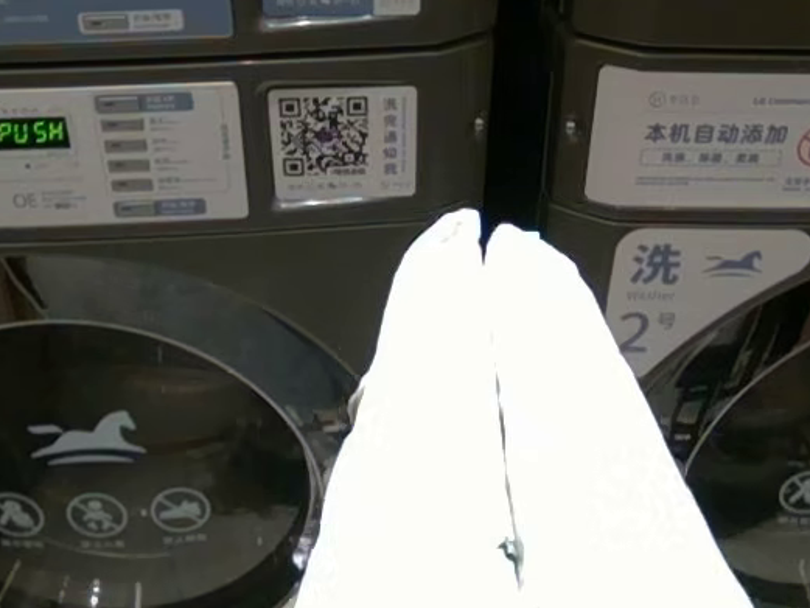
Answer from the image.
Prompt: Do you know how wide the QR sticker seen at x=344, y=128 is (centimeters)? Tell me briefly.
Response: The QR sticker seen at x=344, y=128: about 9.9 cm.

